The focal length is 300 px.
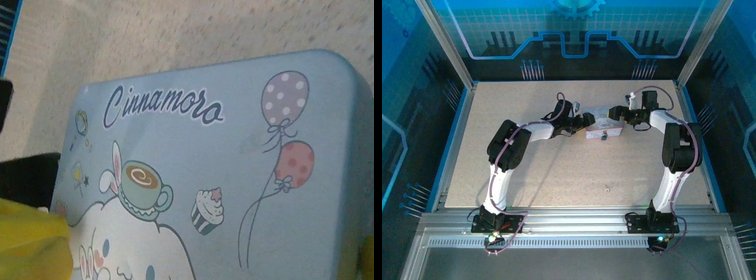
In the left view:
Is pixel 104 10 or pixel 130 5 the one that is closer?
pixel 130 5

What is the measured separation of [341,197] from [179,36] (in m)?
0.212

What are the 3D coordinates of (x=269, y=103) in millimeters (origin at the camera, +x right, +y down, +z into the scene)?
(25, -11, 90)

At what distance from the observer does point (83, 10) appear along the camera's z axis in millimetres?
415

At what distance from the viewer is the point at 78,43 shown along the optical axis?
0.406 metres

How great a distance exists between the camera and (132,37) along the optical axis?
0.308 metres

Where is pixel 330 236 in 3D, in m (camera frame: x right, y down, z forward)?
(0.036, 0.024, 0.071)

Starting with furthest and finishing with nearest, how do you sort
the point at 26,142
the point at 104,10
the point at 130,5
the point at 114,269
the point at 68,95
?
the point at 26,142 → the point at 68,95 → the point at 104,10 → the point at 130,5 → the point at 114,269

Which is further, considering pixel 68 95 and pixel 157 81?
pixel 68 95

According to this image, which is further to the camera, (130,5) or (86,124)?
(130,5)

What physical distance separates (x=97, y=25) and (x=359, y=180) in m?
0.365

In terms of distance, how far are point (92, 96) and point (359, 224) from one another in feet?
0.494

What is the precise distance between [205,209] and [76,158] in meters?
0.104

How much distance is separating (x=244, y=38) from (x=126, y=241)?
0.149 metres

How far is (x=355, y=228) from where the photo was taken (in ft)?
0.258

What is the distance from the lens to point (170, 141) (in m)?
0.116

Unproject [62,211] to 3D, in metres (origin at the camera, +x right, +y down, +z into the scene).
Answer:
(-0.071, 0.041, 0.175)

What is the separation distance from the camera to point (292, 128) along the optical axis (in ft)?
0.272

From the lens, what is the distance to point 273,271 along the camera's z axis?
79 mm

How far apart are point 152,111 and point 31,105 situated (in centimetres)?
44.9

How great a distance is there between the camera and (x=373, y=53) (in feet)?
0.457

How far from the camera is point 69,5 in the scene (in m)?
0.457

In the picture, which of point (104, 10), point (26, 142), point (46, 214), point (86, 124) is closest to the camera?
point (46, 214)
